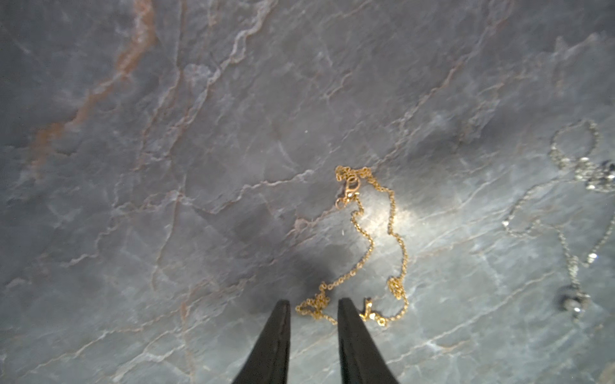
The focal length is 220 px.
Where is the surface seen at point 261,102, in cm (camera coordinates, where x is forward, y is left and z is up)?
(8.7, 2.0, 3.3)

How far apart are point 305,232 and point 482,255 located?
0.284ft

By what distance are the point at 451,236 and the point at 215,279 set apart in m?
0.113

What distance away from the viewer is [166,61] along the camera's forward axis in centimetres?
8.3

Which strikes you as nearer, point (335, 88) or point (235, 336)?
point (335, 88)

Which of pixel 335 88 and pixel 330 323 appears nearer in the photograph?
pixel 335 88

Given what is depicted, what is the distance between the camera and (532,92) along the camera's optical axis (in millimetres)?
90

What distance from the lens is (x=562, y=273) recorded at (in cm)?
10.8

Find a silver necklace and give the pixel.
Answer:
(579, 166)

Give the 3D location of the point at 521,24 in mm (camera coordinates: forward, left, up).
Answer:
(85, -83, 61)

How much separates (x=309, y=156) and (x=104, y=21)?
89 mm

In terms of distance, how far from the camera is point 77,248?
0.318ft

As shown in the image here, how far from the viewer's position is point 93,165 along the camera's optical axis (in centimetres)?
9.0

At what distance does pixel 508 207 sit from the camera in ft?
0.328

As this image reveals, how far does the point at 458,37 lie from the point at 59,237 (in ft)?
0.613

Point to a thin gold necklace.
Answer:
(396, 286)

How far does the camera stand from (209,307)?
0.344ft

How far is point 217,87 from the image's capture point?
0.086 meters
